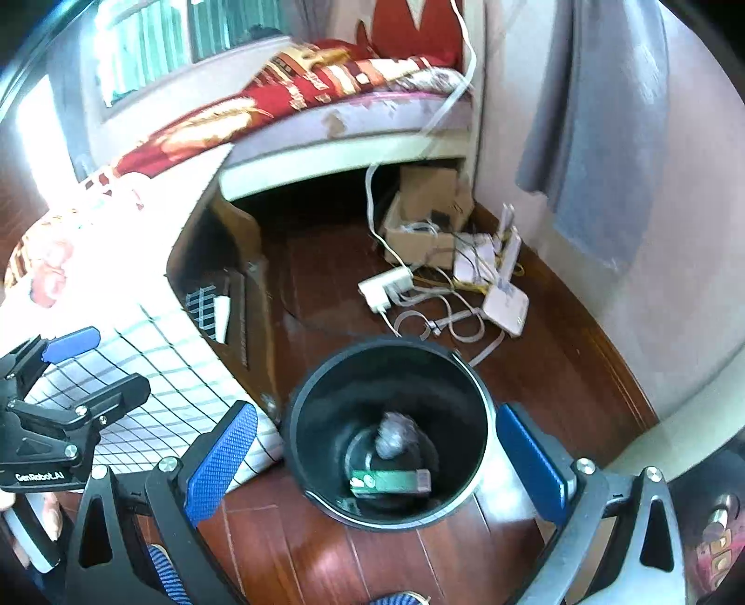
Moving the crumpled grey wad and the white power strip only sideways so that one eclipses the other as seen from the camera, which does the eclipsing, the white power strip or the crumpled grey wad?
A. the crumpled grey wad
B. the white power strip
A

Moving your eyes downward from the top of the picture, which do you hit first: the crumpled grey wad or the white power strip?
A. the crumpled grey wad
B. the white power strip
B

